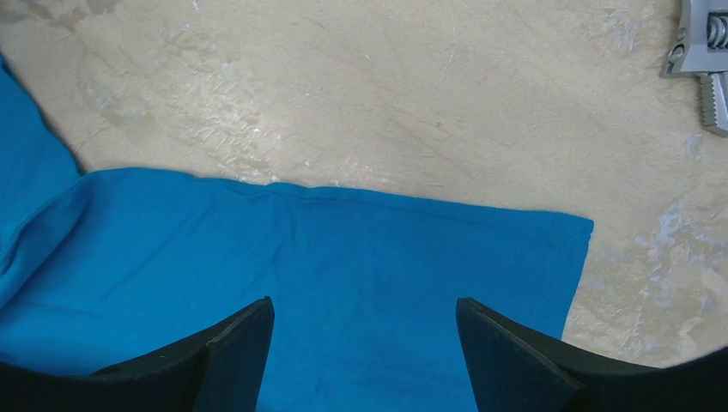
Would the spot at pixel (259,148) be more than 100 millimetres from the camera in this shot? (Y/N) Y
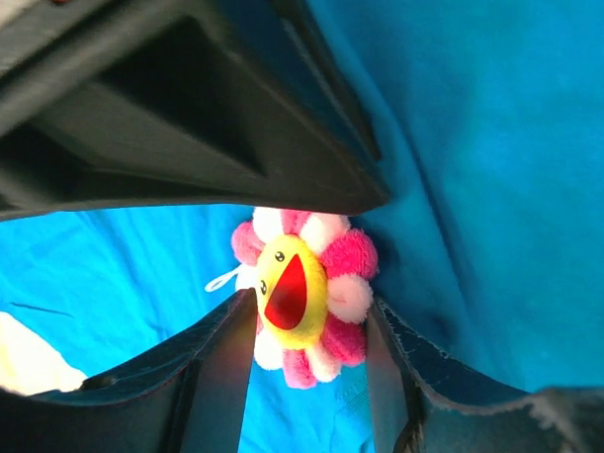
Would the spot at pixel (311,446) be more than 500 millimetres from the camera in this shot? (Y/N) N
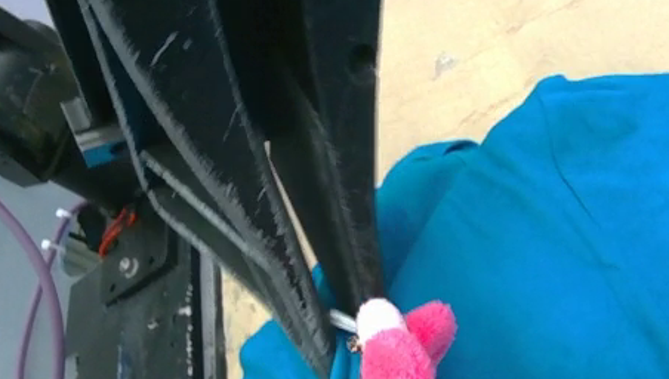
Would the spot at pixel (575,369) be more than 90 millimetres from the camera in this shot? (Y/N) Y
